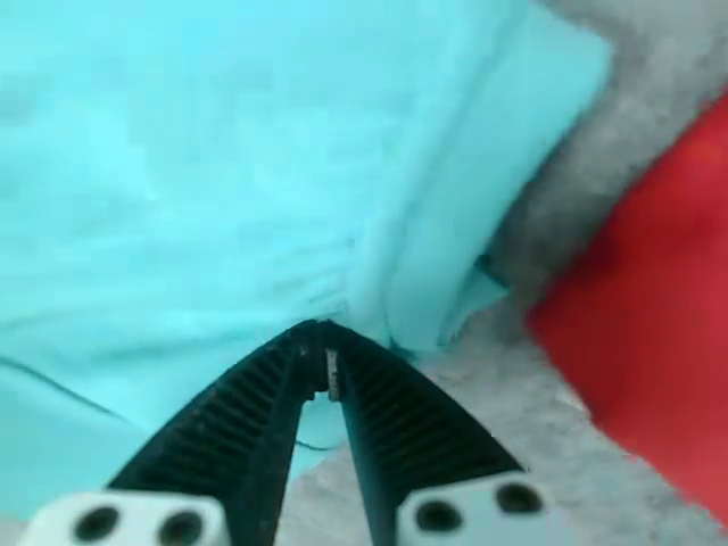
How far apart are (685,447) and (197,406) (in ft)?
0.272

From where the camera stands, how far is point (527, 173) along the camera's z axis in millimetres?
96

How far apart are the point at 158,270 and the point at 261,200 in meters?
0.033

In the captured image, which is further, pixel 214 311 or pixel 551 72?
pixel 214 311

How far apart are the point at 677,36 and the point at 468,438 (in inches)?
2.98

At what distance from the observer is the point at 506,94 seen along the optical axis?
8.9 cm

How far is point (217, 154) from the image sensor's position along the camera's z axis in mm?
103

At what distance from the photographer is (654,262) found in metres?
0.079

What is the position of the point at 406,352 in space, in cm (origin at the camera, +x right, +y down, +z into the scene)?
(1.2, 2.0, 12.2)

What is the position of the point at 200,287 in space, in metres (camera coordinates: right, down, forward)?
(-0.037, 0.005, 0.122)

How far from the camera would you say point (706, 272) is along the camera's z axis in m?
0.074

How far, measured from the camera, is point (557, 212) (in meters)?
0.103

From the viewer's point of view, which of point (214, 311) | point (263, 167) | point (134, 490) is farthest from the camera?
point (214, 311)

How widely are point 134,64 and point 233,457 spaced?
0.073 meters

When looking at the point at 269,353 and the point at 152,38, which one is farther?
the point at 269,353

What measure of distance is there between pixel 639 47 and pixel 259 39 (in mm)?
63

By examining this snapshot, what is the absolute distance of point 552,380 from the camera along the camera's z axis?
0.422 ft

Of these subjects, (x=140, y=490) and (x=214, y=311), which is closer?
(x=140, y=490)

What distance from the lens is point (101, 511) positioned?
0.074 m

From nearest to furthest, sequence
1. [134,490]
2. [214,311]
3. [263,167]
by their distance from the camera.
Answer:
[134,490] → [263,167] → [214,311]

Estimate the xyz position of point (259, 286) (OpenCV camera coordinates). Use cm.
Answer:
(-2.3, 0.5, 11.9)

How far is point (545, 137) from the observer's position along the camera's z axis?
92 mm

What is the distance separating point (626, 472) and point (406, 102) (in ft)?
0.398
